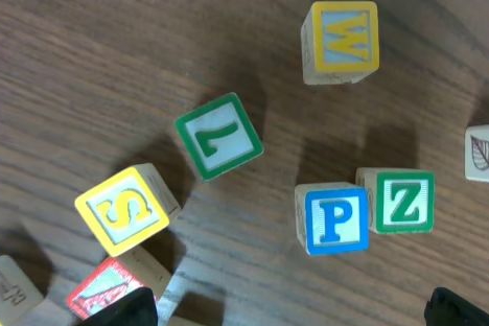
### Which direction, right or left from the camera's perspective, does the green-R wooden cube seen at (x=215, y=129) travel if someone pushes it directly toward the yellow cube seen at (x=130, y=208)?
Left.

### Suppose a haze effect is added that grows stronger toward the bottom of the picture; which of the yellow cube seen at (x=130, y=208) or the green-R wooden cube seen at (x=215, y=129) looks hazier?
The yellow cube.

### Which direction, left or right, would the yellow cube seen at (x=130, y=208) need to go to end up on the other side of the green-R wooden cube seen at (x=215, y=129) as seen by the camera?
Right.

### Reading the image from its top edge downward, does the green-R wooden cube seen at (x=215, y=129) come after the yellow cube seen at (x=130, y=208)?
No.

